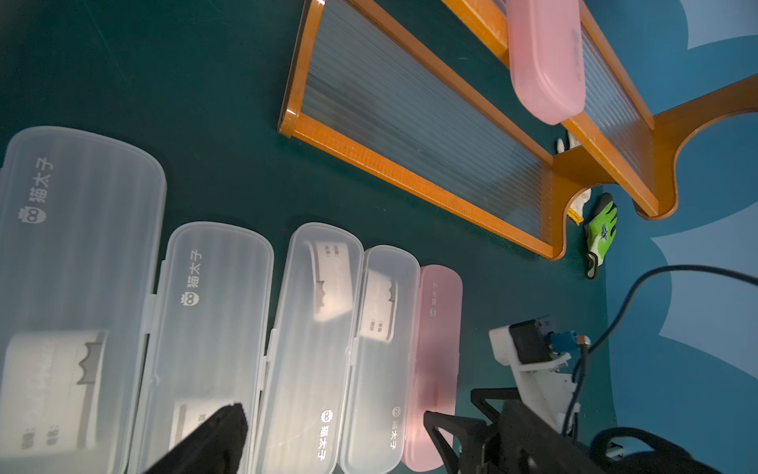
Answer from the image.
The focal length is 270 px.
Question: how much do we shift the wrist sideways to center the fingers on the pink pencil case @ (440, 288)
I need it in cm.
Answer: right by 8.0

Question: How much more forward travel do the fingers need to be level with the labelled case @ (388, 320), in cm? Number only.
Answer: 15.6

Question: Estimate the left/right move needed to align the gripper with the labelled case @ (388, 320). I need it in cm.
Answer: right by 1.3

